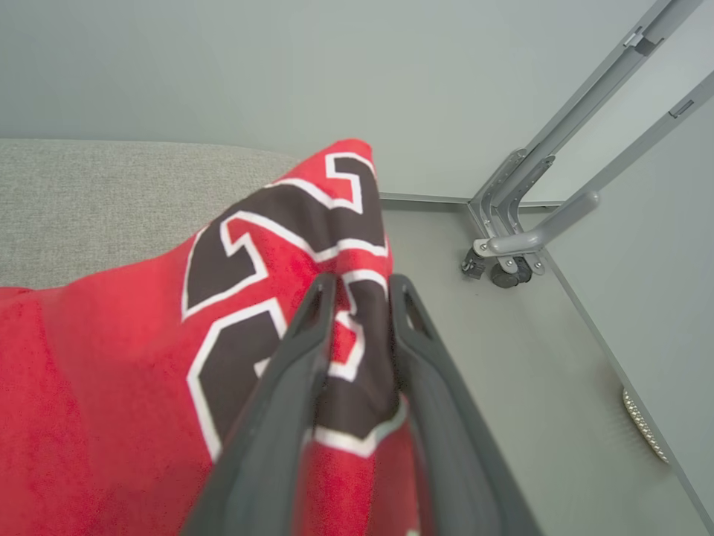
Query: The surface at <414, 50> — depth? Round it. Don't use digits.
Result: Fifty-three centimetres
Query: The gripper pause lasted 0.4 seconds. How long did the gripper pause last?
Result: The gripper pause lasted 0.4 seconds.
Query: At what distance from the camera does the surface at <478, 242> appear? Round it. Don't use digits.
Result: Seventy-nine centimetres
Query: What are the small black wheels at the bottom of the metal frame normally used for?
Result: Rolling the frame around
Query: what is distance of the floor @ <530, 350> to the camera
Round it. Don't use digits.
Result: Seventy-five centimetres
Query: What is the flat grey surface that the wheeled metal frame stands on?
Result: The floor
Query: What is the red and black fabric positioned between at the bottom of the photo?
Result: The two gripper fingers
